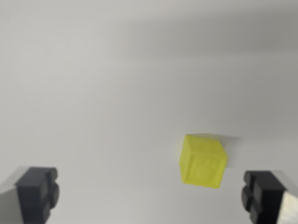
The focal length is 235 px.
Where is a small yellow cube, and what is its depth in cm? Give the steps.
Location: (203, 161)
Endpoints: (197, 185), (208, 137)
Span in pixels = sqrt((208 - 197)^2 + (185 - 137)^2) = 49 px
True span ≈ 7.6 cm
Depth = focal length * true span / span in pixels = 235 * 7.6 / 49 = 36.4 cm
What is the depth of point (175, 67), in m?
0.342
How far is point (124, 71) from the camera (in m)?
0.346
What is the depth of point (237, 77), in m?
0.346
